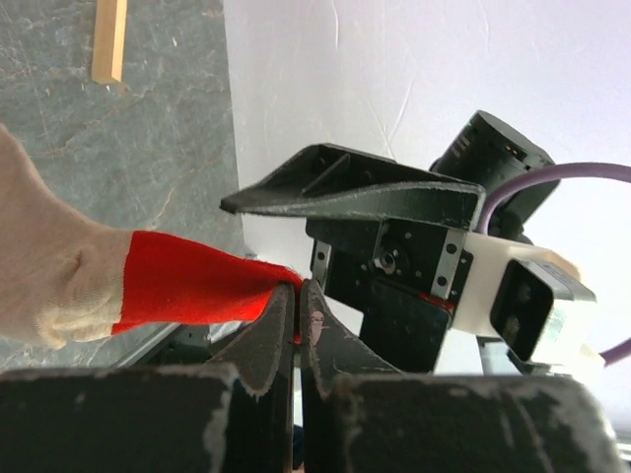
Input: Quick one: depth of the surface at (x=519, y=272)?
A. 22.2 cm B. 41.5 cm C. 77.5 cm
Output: A
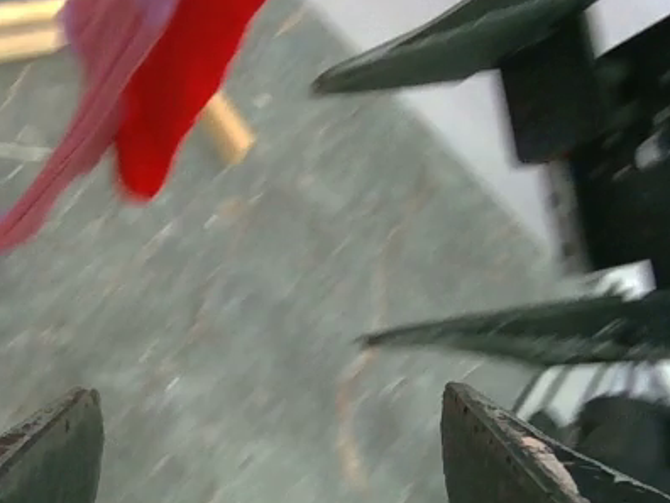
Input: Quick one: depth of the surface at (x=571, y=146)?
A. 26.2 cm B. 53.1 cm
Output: A
